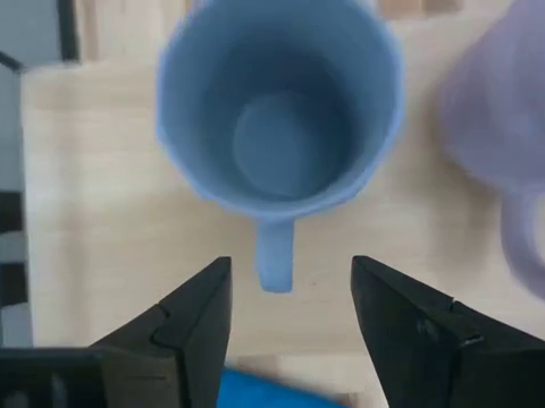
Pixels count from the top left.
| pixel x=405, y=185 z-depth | 21.8 cm |
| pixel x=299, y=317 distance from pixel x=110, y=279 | 12.0 cm |
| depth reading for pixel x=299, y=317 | 21.8 cm |
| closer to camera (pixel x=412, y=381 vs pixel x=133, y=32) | pixel x=412, y=381 |
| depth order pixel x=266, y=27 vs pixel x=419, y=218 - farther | pixel x=419, y=218 |
